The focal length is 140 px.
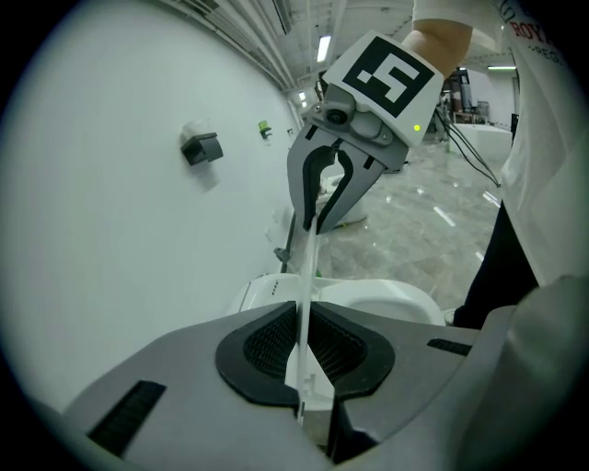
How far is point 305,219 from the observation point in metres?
0.15

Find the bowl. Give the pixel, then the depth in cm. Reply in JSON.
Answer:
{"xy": [387, 298], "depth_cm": 38.5}

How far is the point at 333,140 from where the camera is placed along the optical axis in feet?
0.40

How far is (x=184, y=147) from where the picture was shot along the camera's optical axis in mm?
465

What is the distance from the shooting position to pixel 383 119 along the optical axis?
95mm

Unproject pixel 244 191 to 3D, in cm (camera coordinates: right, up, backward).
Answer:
(-37.0, 29.2, -90.9)

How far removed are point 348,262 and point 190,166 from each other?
1163mm

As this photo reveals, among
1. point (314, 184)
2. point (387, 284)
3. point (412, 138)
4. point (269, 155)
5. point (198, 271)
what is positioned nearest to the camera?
point (412, 138)

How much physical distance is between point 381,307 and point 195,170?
0.95 m

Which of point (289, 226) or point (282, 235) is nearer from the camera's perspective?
point (282, 235)

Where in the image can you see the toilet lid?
[307, 268]

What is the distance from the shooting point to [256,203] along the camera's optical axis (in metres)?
1.03

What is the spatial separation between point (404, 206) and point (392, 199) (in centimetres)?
20.6

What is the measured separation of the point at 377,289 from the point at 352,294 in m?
0.09

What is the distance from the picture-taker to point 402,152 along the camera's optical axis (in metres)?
0.10

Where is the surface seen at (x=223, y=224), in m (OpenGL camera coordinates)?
(-0.389, 0.047, -0.676)

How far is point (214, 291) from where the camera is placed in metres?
0.54

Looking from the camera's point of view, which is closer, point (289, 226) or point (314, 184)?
point (314, 184)

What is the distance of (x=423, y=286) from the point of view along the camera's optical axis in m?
0.66
